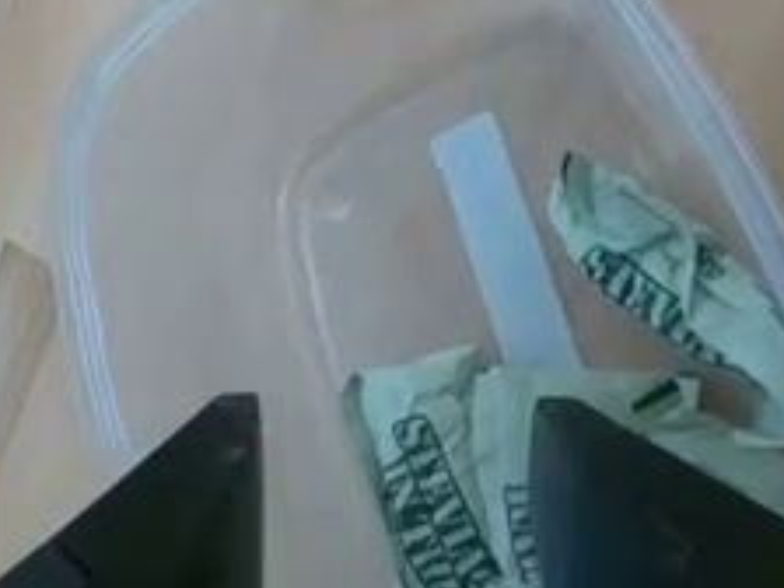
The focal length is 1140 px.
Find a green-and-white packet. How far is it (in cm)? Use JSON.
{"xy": [649, 253], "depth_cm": 15.1}
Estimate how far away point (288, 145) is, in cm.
20.8
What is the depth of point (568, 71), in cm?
18.1
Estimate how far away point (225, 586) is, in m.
0.08
